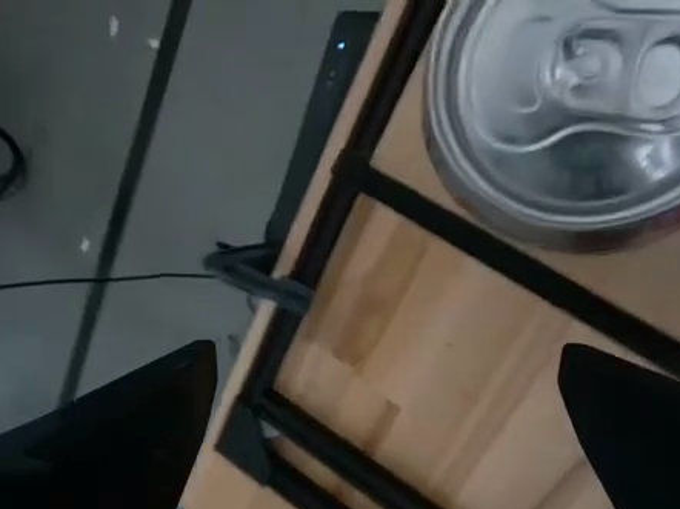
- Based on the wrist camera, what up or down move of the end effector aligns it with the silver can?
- 5.6 centimeters up
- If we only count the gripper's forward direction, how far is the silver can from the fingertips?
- 9.8 centimeters
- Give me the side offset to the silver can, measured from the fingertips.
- 8.6 centimeters right
